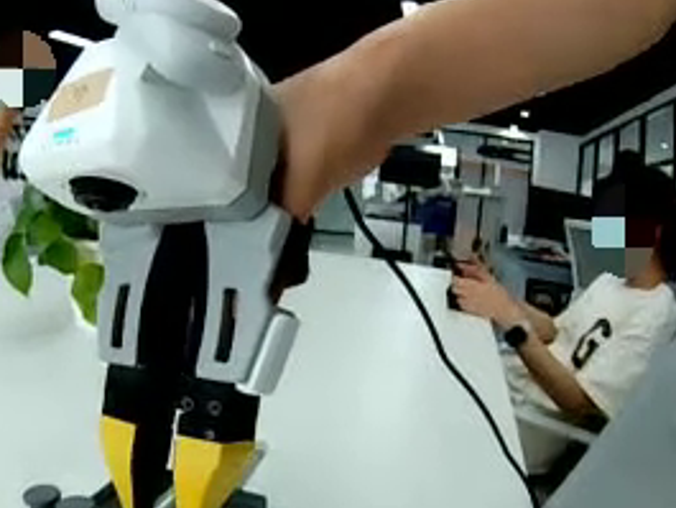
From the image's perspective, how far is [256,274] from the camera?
0.191 m

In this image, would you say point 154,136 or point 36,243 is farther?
point 36,243

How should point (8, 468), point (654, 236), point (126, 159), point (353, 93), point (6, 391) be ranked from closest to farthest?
point (126, 159) < point (353, 93) < point (8, 468) < point (6, 391) < point (654, 236)

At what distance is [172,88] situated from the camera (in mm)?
158

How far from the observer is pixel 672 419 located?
11.43 inches

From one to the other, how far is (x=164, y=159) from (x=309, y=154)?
0.224 ft

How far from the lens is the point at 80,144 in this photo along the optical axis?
0.147 meters

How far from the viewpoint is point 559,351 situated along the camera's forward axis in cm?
119.4

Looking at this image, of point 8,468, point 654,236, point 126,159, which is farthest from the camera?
point 654,236

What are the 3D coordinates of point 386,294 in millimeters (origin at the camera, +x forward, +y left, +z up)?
(1251, -112, -91)

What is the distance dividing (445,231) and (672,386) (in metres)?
4.756

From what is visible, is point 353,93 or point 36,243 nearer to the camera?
point 353,93

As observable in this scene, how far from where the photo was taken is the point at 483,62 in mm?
226

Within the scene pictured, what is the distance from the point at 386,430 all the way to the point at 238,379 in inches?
13.23

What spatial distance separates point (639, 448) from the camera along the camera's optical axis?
30.5 centimetres

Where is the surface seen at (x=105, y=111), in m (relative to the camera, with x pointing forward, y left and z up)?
(0.146, 0.065, 0.045)

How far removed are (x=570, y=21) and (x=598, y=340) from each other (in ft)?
3.304

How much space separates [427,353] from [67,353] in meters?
0.494

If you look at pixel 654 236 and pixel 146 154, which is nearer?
pixel 146 154

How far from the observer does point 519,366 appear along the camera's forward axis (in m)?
1.210

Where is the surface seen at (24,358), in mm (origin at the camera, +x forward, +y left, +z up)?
(554, 367, -113)

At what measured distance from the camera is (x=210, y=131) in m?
0.167

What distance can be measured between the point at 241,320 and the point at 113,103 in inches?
3.43
